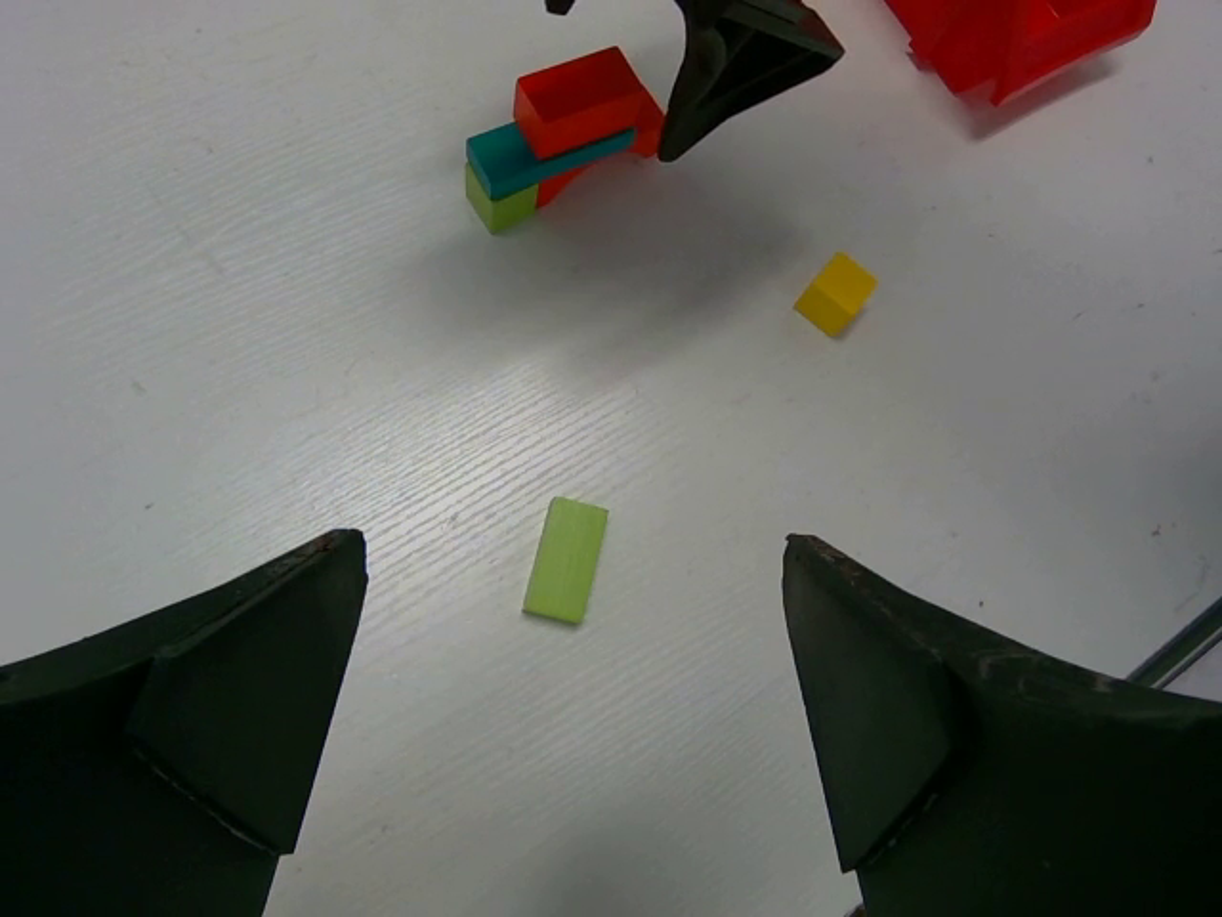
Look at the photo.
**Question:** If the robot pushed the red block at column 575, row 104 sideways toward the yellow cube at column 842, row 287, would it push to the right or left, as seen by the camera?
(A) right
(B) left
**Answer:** A

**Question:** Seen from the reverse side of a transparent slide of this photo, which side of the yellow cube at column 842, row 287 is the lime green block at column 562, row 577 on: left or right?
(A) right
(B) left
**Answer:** A

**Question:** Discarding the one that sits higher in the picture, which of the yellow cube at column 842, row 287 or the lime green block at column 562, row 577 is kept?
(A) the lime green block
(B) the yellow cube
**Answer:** A

